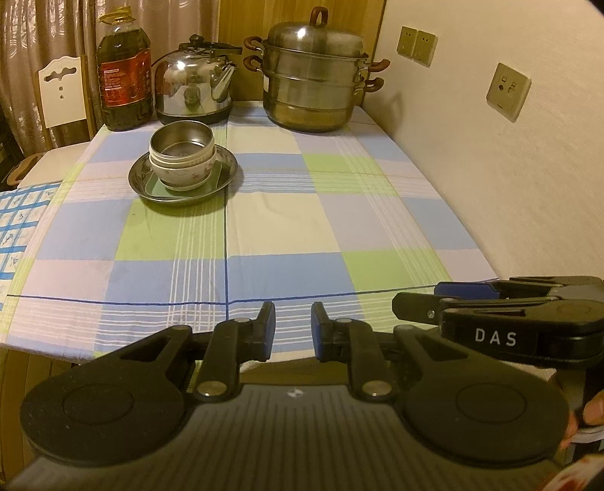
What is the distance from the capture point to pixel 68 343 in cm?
26.1

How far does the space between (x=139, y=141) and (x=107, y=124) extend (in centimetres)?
16.2

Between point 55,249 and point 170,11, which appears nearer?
point 55,249

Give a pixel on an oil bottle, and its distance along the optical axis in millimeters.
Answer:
[125,79], 542 millimeters

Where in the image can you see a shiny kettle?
(192, 90)

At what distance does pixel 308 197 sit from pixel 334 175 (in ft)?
0.34

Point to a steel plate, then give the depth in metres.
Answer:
[140,180], 0.469 metres

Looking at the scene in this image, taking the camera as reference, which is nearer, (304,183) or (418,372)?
(418,372)

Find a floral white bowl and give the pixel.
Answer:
(185, 176)

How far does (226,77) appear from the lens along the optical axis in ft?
1.93

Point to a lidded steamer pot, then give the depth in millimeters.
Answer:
(313,83), 600 millimeters

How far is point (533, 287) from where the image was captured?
0.14 metres

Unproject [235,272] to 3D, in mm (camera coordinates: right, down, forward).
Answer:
(-83, 46, 385)

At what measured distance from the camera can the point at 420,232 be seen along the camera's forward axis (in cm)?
48.7

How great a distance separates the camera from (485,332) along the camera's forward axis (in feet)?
0.32

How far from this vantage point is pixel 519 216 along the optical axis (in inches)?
14.89

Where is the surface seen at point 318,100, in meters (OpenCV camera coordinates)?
(0.057, -0.341, 0.633)

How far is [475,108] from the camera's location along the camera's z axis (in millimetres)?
444

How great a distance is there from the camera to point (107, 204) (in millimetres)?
445

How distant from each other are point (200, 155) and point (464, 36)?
0.60 m

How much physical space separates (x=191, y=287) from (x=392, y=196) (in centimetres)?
42.3

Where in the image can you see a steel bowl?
(181, 141)

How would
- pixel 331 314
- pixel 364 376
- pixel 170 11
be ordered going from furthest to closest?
pixel 170 11, pixel 331 314, pixel 364 376
